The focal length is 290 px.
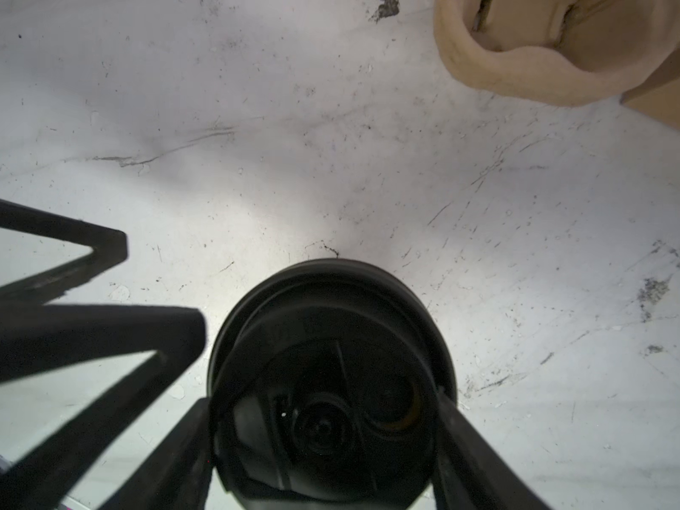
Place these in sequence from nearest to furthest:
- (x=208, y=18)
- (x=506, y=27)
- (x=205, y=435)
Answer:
1. (x=205, y=435)
2. (x=506, y=27)
3. (x=208, y=18)

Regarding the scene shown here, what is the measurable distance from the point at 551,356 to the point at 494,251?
0.077 m

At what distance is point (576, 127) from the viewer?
0.636 ft

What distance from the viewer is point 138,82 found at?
200mm

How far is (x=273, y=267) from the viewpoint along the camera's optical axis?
0.209m

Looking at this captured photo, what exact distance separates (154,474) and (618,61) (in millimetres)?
226

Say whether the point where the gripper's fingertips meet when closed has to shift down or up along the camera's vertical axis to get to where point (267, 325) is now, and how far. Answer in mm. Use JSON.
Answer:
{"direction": "up", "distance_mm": 28}

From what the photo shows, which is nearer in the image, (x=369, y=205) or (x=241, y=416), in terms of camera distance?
(x=241, y=416)

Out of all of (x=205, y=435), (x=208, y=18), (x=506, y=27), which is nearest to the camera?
(x=205, y=435)

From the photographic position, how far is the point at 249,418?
8.7cm

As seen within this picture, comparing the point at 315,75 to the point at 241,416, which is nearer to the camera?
the point at 241,416

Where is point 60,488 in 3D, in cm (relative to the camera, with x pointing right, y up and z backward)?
(-6.5, -5.0, -6.3)

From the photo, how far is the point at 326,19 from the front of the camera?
192 millimetres

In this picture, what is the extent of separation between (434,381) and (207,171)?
0.639 feet

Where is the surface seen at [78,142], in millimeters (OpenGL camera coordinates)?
(-206, 83, -206)

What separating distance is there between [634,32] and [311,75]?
0.167m

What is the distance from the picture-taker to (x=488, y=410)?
0.698 feet

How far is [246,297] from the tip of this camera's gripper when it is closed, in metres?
0.042

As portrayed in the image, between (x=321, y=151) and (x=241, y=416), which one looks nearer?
(x=241, y=416)

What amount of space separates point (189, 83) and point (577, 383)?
1.102 ft

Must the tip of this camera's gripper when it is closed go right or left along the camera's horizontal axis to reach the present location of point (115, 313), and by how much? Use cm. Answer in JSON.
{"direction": "left", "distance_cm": 4.8}

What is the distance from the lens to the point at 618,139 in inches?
7.62

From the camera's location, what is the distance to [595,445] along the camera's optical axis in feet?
0.696

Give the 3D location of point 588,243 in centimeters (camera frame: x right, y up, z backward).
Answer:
(16.2, 0.8, -20.0)

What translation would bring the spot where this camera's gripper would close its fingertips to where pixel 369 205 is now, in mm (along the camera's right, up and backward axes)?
(28, 81, -107)

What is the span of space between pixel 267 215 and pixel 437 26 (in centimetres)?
14.4

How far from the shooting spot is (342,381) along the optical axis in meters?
0.087
